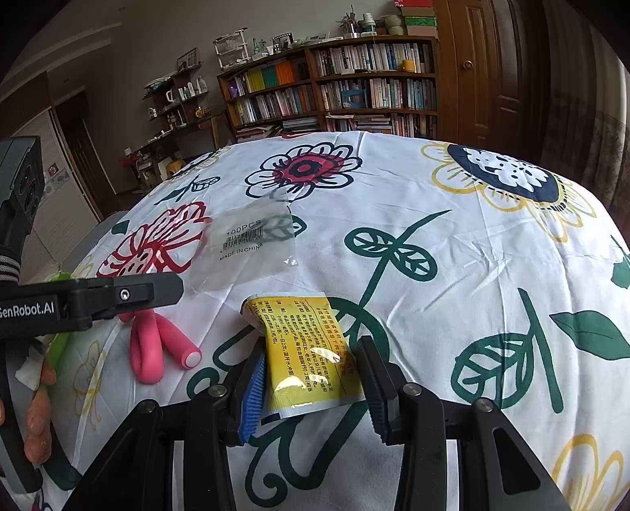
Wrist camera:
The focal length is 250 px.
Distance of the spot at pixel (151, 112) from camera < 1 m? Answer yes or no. no
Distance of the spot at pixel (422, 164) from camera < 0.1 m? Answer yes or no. no
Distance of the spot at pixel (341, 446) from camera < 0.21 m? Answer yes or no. yes
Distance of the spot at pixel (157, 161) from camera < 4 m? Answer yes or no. yes
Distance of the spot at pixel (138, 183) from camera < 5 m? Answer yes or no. yes
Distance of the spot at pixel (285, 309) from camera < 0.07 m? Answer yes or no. no
